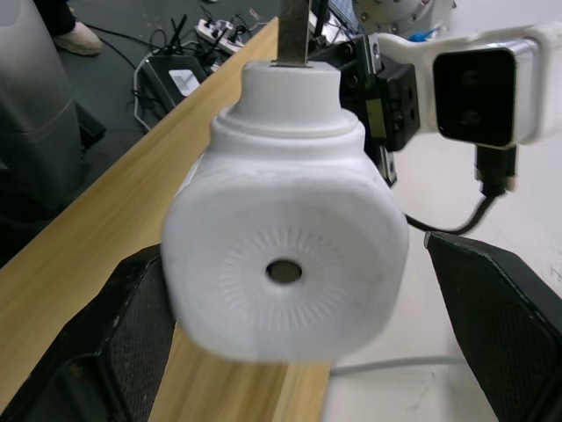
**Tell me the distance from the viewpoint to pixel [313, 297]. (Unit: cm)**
8.8 cm

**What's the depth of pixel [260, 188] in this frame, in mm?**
72 mm

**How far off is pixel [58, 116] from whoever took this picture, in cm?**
39.0 cm

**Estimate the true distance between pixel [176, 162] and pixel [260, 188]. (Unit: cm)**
26.2 cm

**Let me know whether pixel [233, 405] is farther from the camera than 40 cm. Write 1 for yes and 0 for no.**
0

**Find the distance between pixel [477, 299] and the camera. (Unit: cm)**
7.7 cm

